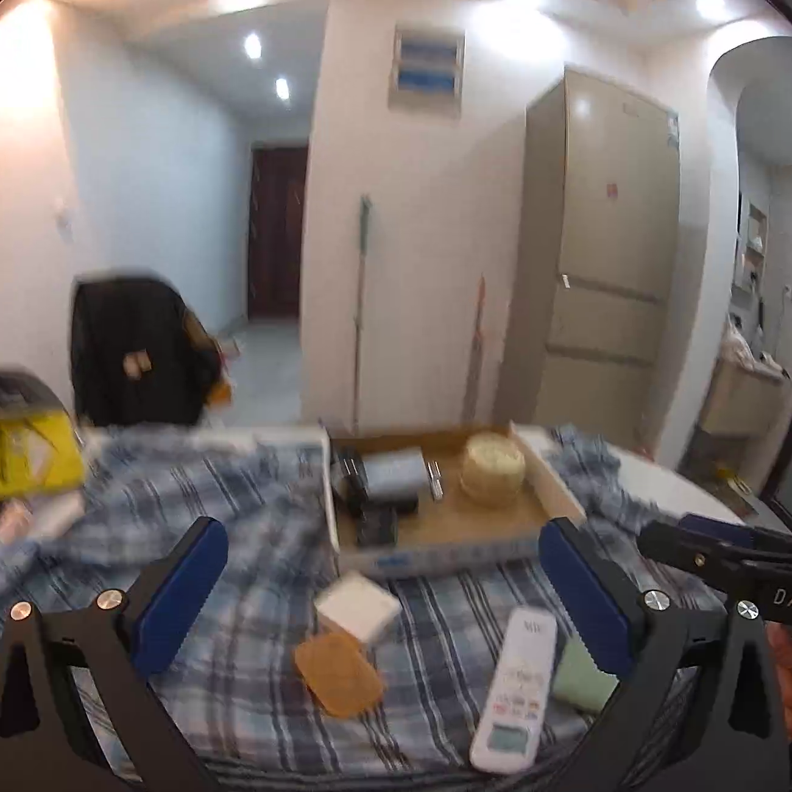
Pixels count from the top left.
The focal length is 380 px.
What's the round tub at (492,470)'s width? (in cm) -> I'd estimate 7.5 cm.
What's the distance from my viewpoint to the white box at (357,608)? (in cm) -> Close to 24.7 cm.
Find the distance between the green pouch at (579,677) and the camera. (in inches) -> 7.7 in, roughly.
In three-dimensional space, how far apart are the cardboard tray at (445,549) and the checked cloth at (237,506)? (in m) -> Close to 0.213 m.
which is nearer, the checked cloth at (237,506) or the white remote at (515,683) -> The white remote is closer.
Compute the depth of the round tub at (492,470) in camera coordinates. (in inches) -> The depth is 14.8 in.
